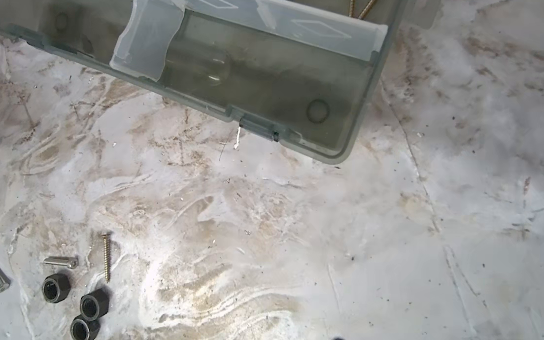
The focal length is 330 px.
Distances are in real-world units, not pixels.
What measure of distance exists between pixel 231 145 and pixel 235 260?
0.08 metres

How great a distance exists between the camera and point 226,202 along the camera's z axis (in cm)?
24.7

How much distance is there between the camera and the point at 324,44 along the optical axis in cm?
21.8

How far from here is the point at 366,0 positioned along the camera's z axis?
0.23 m

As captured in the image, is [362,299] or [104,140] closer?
[362,299]

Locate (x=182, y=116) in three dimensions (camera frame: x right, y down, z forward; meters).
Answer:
(-0.072, -0.039, 0.255)

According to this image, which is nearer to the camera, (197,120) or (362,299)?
(362,299)

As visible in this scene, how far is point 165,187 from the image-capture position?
25.7 centimetres

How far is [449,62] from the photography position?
0.22 meters

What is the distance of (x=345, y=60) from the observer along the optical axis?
228 millimetres

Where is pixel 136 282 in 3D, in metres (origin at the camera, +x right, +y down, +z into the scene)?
(-0.113, 0.087, 0.263)

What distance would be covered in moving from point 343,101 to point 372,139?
30 mm

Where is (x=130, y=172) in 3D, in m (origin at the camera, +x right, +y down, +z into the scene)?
(-0.118, 0.002, 0.264)

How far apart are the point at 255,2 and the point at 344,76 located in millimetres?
75

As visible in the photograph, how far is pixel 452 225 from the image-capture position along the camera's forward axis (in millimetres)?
217

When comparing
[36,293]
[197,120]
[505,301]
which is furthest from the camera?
[36,293]

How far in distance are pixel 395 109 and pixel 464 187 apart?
0.197 feet

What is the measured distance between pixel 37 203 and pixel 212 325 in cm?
19.4

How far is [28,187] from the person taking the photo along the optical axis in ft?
0.94

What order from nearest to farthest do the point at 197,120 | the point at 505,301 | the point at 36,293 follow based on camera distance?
the point at 505,301 < the point at 197,120 < the point at 36,293

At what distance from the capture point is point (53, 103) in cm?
28.2

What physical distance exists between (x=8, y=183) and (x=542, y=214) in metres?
0.42

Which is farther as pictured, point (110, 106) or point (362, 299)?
point (110, 106)
